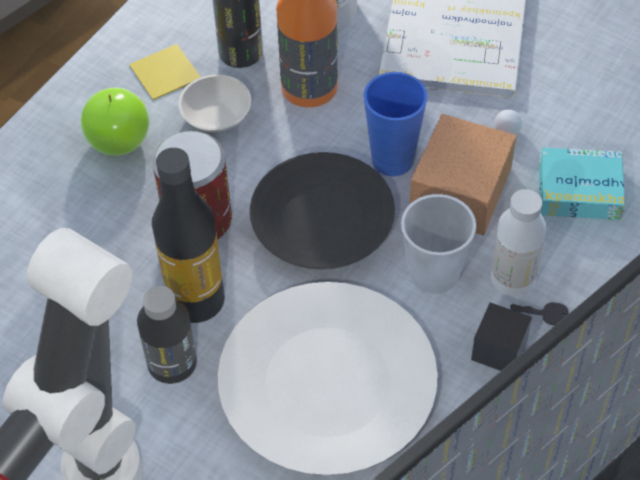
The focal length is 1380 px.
dist the spot at pixel x=7, y=37 to the plate located at x=322, y=210?
4.9 feet
Could you estimate how far the cup located at x=437, y=233 is from the camera?
4.7 feet
Estimate how far from the lens the tile located at x=164, y=71 is.
5.3 feet
I'm wondering how far the cup located at x=437, y=233 is from the block located at x=500, y=336.
0.5 feet
